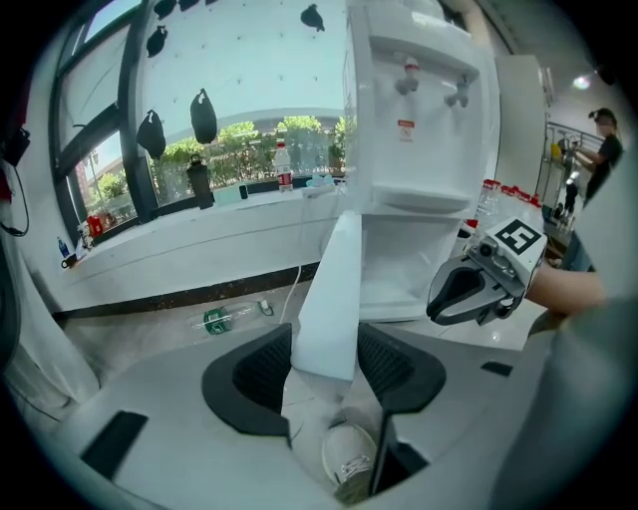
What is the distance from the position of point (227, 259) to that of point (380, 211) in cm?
55.0

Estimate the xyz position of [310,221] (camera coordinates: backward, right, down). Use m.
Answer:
(-0.563, -0.047, -0.122)

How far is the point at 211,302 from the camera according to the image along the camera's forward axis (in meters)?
0.576

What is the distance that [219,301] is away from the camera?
23.08 inches

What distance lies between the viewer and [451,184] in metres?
0.260

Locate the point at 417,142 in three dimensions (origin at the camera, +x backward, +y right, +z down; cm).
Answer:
(-22.8, 18.6, -21.9)

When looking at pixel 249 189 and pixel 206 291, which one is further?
pixel 249 189

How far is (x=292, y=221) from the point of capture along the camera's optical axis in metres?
0.540

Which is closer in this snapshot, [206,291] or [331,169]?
[206,291]

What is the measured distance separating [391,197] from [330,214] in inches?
13.16

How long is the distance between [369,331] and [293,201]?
0.504m

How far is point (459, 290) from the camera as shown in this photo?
0.579 feet

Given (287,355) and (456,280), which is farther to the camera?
(456,280)

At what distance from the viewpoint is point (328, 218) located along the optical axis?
1.903ft

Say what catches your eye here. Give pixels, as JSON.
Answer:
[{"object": "white water dispenser", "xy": [424, 111]}, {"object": "white shoe", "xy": [349, 453]}]

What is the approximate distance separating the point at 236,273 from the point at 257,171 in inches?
20.84

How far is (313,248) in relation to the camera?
62.2cm

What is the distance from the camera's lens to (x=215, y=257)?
505mm
